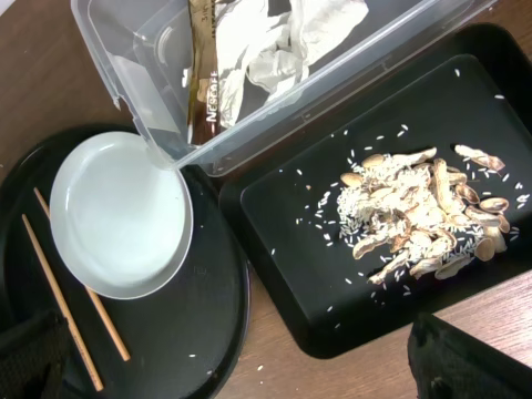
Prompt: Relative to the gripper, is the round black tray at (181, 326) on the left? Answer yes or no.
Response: Yes.

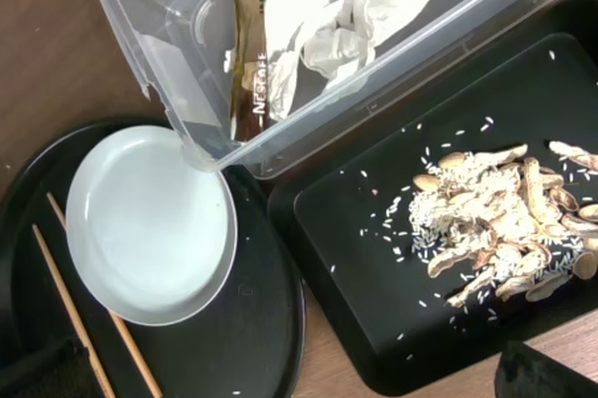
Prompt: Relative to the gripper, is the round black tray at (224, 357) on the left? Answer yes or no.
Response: Yes.

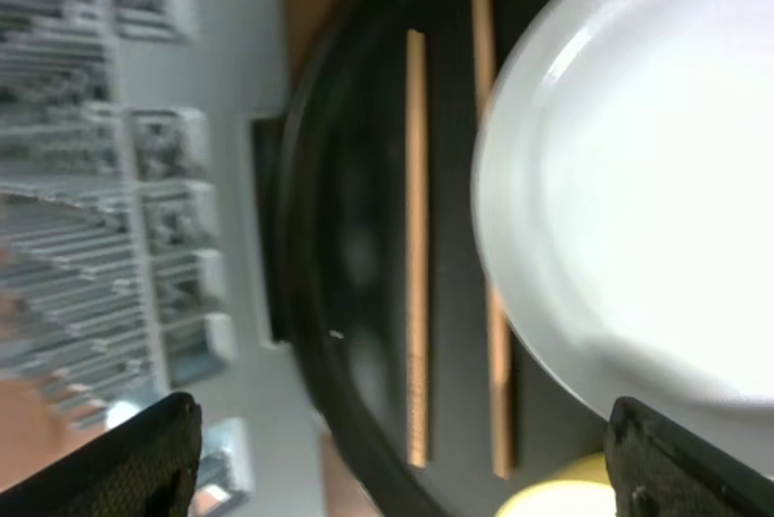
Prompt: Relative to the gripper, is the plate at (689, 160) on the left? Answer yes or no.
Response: No.

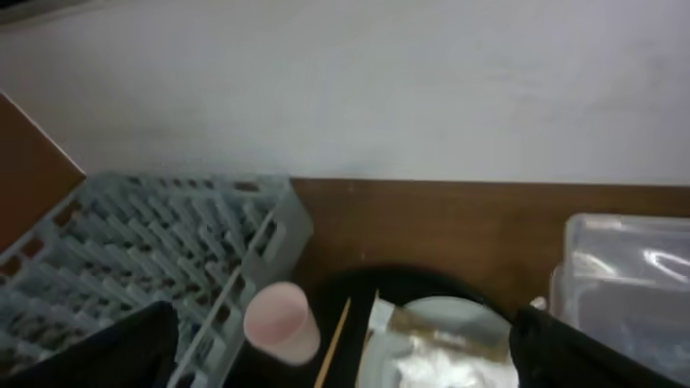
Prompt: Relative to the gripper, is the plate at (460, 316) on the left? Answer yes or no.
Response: No.

